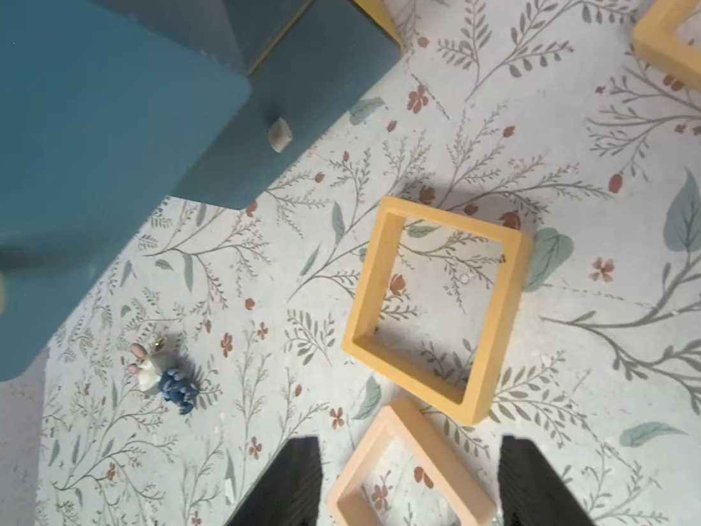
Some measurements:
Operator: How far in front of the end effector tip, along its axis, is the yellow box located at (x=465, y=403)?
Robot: Approx. 3.4 inches.
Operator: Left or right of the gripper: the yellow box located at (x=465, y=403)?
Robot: I'm going with right.
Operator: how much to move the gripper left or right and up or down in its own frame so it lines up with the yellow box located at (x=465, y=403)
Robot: Move the gripper 1.1 inches right and 3.0 inches down.
